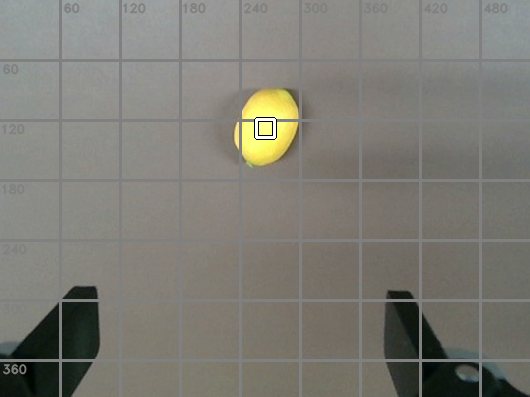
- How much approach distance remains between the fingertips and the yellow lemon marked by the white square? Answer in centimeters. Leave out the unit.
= 33.9
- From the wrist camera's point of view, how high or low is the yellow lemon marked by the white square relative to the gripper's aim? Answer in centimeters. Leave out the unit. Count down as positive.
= -3.5
